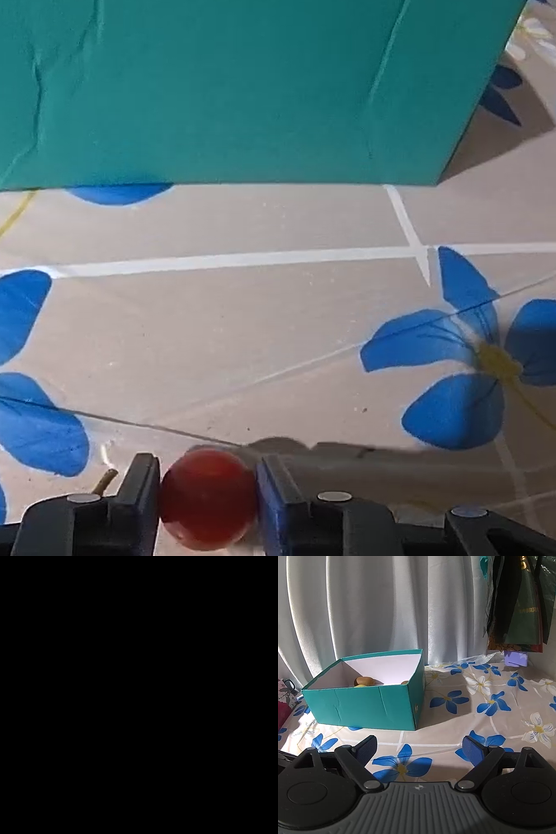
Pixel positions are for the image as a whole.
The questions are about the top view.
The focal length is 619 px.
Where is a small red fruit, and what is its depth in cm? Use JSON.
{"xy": [207, 509], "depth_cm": 13.7}
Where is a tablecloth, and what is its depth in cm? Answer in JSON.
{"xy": [203, 323], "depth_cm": 21.5}
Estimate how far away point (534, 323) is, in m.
0.235
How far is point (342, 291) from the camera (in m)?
0.230
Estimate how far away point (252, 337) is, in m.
0.214
